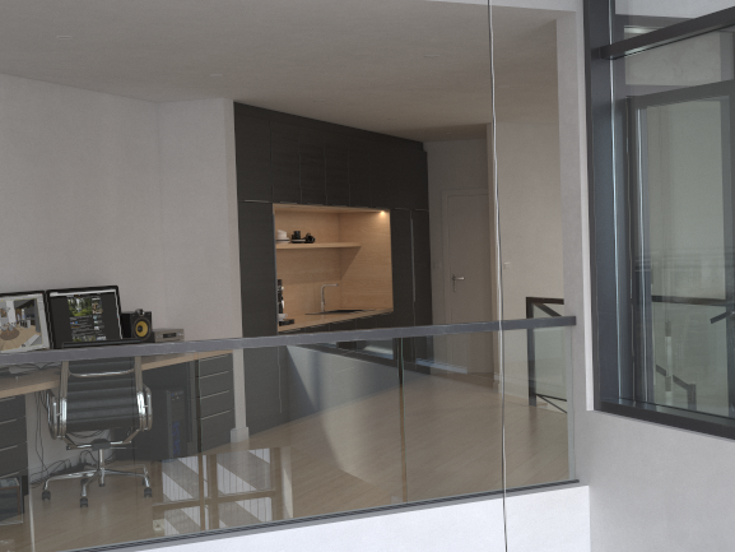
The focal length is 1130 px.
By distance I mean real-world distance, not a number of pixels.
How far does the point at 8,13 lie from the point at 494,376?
3013mm

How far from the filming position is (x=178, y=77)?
309 inches

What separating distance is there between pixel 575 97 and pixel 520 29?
671mm

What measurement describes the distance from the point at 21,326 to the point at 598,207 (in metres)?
3.84

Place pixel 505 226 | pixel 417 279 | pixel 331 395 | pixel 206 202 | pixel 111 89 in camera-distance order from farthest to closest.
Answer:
pixel 417 279
pixel 505 226
pixel 206 202
pixel 111 89
pixel 331 395

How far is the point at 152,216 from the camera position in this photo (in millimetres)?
9091

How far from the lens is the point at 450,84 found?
8474mm

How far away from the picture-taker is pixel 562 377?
19.6ft

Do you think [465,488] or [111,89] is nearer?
[465,488]

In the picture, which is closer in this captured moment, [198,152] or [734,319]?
[734,319]

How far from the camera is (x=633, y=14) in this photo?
566cm

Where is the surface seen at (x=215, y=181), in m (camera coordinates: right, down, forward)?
(-1.18, -0.74, 9.01)

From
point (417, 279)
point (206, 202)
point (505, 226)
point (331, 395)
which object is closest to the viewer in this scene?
point (331, 395)

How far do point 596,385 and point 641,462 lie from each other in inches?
22.1

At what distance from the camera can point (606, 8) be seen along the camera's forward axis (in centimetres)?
586

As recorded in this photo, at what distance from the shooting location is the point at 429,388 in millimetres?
5682

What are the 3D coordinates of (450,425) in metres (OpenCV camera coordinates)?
(0.42, 0.76, 5.73)

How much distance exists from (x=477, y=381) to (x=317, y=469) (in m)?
0.94

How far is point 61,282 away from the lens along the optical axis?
807 cm

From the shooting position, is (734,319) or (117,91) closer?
(734,319)

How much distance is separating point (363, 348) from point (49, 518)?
161 centimetres

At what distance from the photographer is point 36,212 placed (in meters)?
7.85

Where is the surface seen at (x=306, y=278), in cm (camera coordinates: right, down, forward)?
(-61, 3, 1154)
